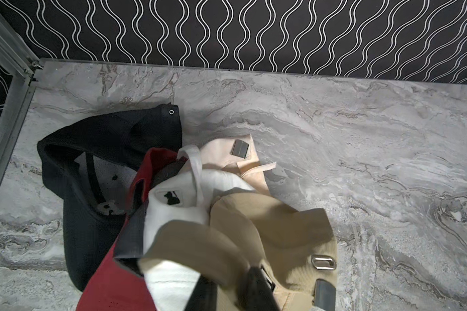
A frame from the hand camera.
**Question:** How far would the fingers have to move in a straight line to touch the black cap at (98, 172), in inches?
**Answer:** 14.1

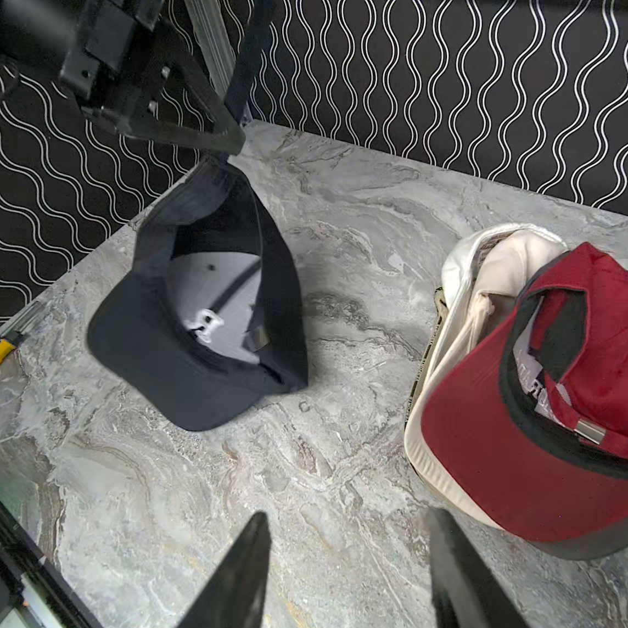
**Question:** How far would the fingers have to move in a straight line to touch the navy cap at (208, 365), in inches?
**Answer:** 11.9

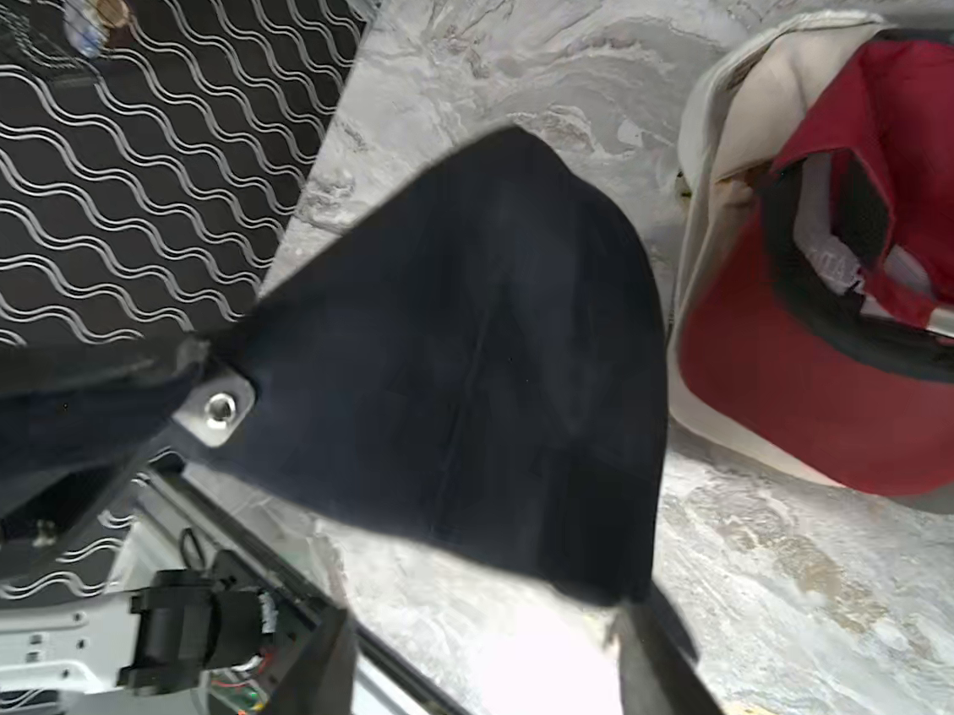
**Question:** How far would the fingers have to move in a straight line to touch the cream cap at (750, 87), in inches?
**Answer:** 13.8

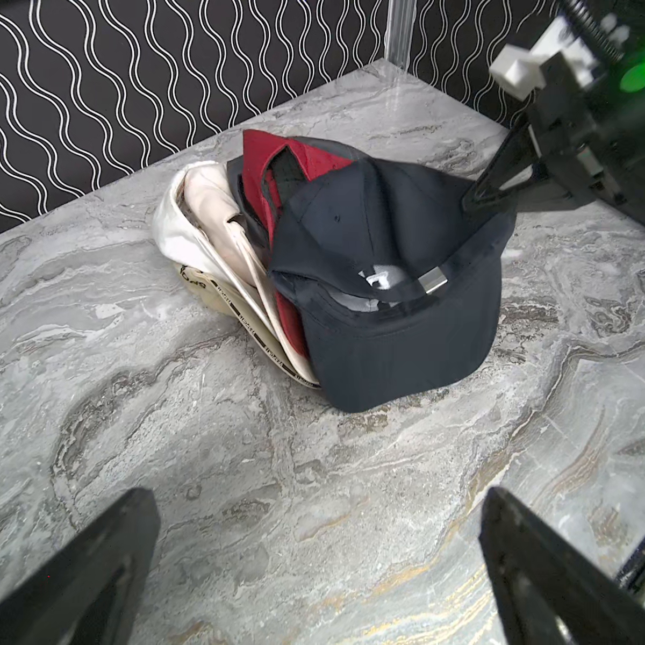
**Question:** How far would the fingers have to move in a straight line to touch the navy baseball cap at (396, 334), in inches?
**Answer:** 7.8

